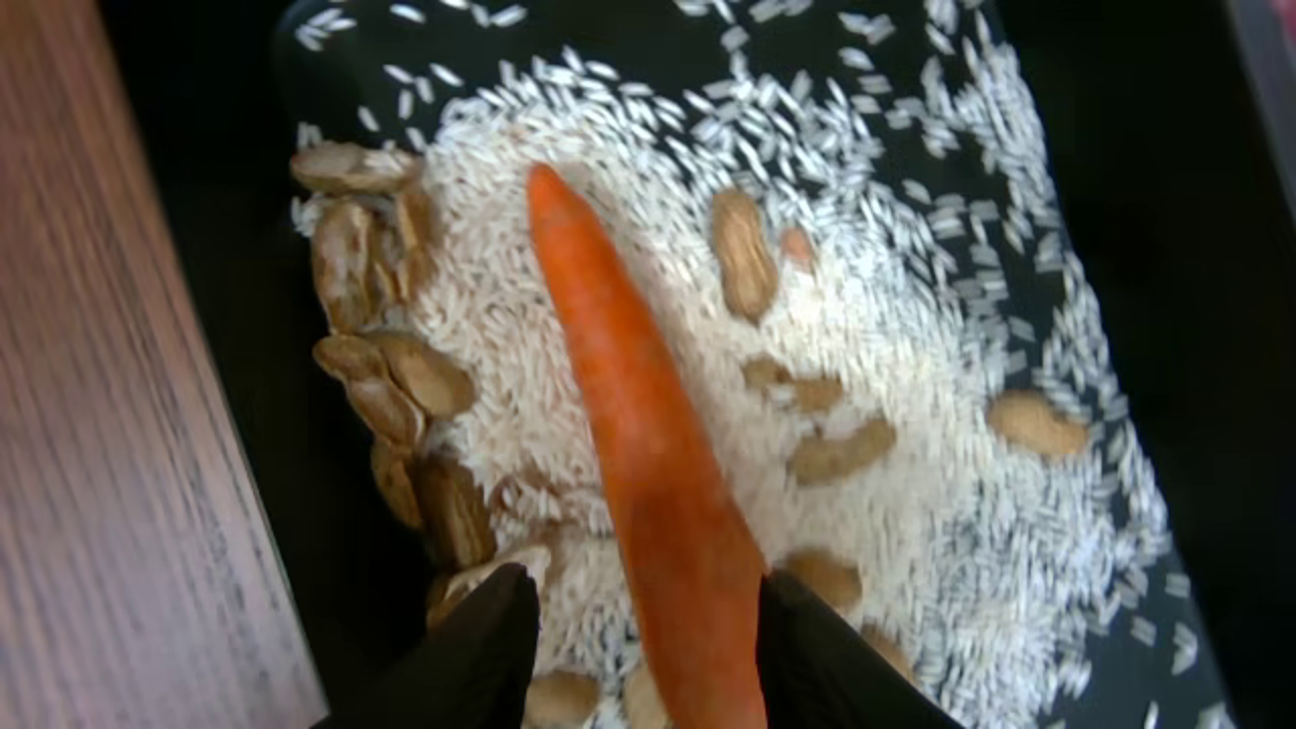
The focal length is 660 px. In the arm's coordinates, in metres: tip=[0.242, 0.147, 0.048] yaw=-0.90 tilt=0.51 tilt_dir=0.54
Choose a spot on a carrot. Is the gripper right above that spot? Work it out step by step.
Carrot: at (616, 365)
Where the gripper would land: (633, 547)
Error right in the picture ≈ -0.003 m
Error up in the picture ≈ 0.036 m
Picture right, in the arm's axes = (cos(yaw), sin(yaw)) = (cos(-0.90), sin(-0.90)) = (0.622, -0.783)
Picture up, in the arm's axes = (-sin(yaw), cos(yaw)) = (0.783, 0.622)
Move = error right × picture right + error up × picture up = -0.003 × (0.622, -0.783) + 0.036 × (0.783, 0.622) = (0.026, 0.025) m
Goal = tip + move = (0.242, 0.147) + (0.026, 0.025) = (0.268, 0.172) m
Length of the move = √(0.026² + 0.025²) = 0.036 m
Lined up (within 0.02 m)? 0.036 ≥ 0.02, so no
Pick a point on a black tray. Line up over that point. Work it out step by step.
Black tray: at (1187, 122)
Where the gripper would land: (633, 547)
Error right in the picture ≈ 0.106 m
Error up in the picture ≈ 0.083 m
Picture right, in the arm's axes = (cos(yaw), sin(yaw)) = (cos(-0.90), sin(-0.90)) = (0.622, -0.783)
Picture up, in the arm's axes = (-sin(yaw), cos(yaw)) = (0.783, 0.622)
Move = error right × picture right + error up × picture up = 0.106 × (0.622, -0.783) + 0.083 × (0.783, 0.622) = (0.131, -0.031) m
Goal = tip + move = (0.242, 0.147) + (0.131, -0.031) = (0.373, 0.116) m
Length of the move = √(0.131² + (-0.031)²) = 0.135 m
Lined up already (within 0.02 m)? 0.135 ≥ 0.02, so no
